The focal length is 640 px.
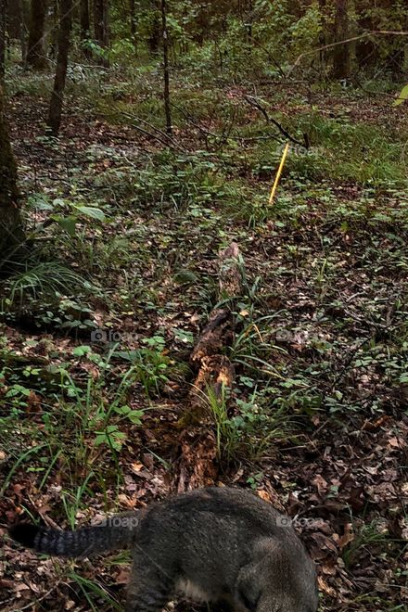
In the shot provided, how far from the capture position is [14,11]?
2829cm

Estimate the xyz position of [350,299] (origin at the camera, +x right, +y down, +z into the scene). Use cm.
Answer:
(175, -8, 755)

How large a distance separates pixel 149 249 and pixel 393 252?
10.8 feet

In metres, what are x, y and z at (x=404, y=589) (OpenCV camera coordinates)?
(1.30, 1.82, 4.15)

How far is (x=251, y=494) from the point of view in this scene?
12.6 ft

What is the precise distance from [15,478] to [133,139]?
9706mm

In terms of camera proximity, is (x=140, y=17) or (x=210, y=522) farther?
(x=140, y=17)

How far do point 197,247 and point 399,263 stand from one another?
2.66m

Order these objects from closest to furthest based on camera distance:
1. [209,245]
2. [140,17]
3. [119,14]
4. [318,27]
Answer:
1. [209,245]
2. [318,27]
3. [140,17]
4. [119,14]

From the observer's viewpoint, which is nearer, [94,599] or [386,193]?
[94,599]

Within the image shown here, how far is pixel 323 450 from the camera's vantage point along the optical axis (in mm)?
5405

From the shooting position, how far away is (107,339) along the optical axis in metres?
6.14

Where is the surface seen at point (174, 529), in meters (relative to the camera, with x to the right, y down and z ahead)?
(-0.16, 1.22, 3.59)

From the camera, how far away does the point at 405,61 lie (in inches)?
802

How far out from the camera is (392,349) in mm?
6500

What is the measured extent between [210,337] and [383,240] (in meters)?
3.81

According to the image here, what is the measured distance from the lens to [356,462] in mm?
5259

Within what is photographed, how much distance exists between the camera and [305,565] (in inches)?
137

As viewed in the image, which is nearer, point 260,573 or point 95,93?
point 260,573

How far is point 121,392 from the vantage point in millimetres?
5312

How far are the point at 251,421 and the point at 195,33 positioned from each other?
24212 millimetres

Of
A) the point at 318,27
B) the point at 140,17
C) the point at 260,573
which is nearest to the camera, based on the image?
the point at 260,573

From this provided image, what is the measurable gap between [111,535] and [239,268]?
14.5 feet
